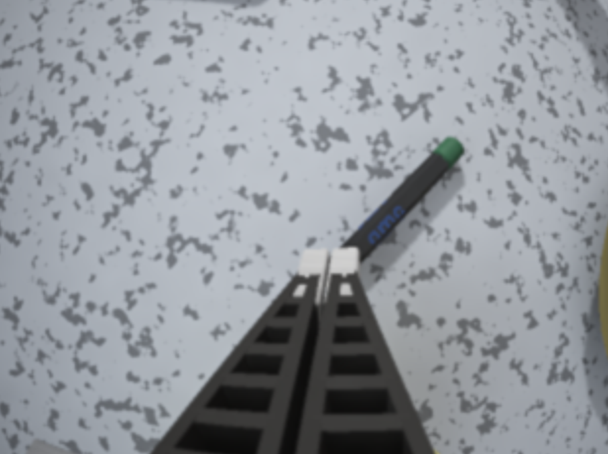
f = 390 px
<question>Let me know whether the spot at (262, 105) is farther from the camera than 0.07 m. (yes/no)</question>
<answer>yes</answer>
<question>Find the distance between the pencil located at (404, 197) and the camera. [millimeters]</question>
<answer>Roughly 148 mm.</answer>
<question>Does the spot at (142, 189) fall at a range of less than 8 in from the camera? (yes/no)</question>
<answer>yes</answer>
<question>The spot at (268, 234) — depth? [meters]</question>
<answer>0.154 m from the camera.</answer>
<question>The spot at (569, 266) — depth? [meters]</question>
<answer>0.163 m, roughly.</answer>
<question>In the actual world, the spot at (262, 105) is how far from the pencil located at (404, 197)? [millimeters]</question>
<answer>Just about 69 mm.</answer>
